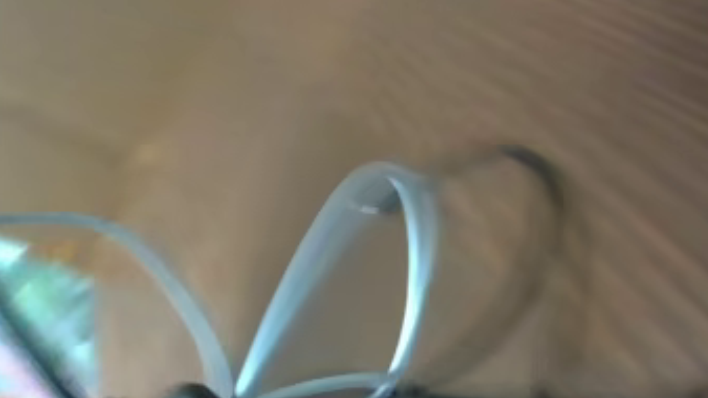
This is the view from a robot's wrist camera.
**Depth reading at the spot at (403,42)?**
It's 45.6 cm away.

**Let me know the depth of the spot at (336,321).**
Estimated at 41.0 cm.

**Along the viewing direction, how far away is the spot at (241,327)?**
50.1 cm.

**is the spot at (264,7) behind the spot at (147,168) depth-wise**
No

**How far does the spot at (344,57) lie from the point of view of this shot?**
Estimated at 51.4 cm.

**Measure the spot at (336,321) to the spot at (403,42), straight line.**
It's about 18.3 cm.

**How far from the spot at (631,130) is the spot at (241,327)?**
Roughly 30.6 cm.

